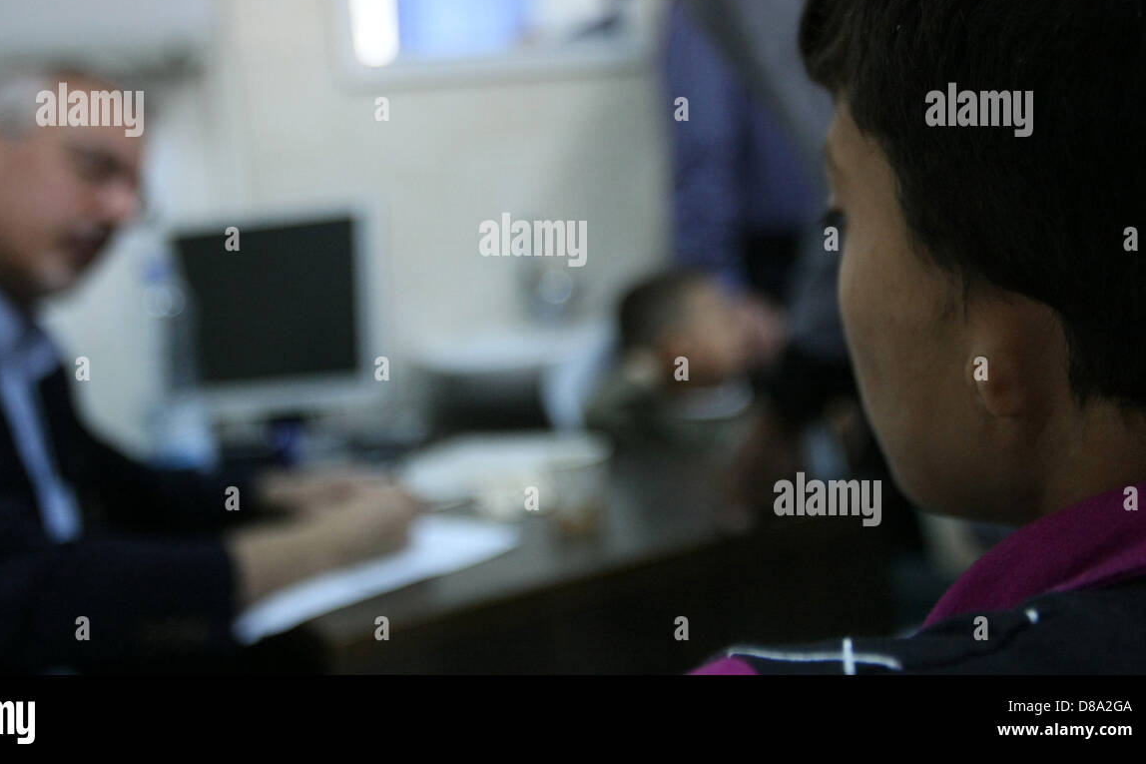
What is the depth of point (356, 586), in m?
1.340
